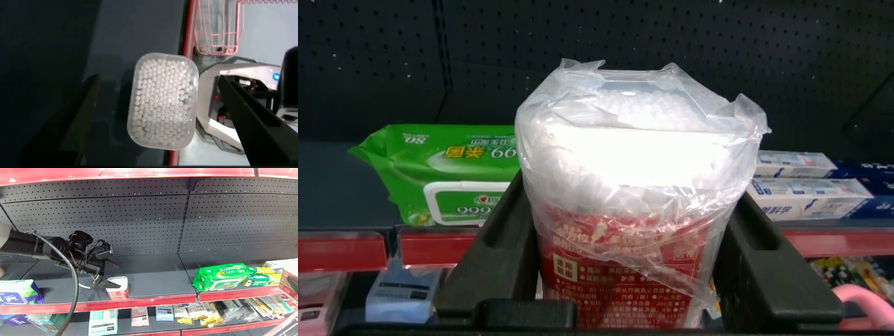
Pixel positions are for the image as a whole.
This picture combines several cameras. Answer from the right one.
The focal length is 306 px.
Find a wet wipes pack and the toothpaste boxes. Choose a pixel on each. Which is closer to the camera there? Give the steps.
Wet wipes pack: pixel (437, 176), depth ≈ 25.1 cm
Toothpaste boxes: pixel (820, 186), depth ≈ 42.7 cm
Compare the depths: 25.1 < 42.7
Closer: wet wipes pack
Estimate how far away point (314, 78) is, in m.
0.45
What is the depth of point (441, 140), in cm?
27.1
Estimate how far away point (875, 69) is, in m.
0.62
